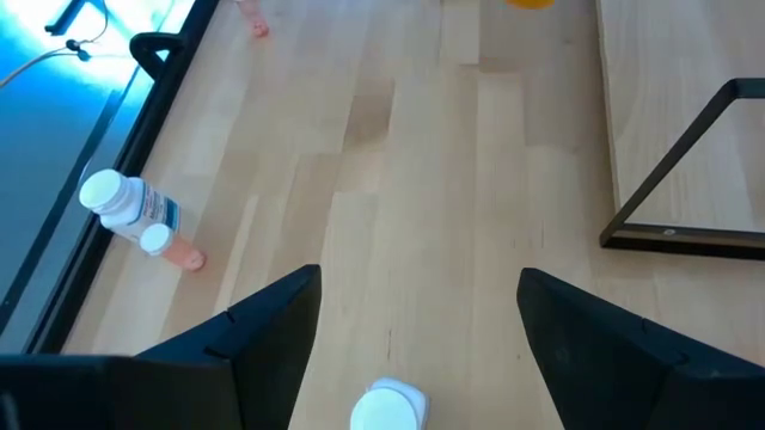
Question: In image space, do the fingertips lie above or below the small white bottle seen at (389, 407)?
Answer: above

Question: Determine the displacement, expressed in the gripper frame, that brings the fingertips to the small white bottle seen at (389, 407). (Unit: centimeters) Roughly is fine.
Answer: left by 1 cm / down by 12 cm / forward by 8 cm

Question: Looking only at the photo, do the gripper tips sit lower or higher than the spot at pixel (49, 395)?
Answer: higher

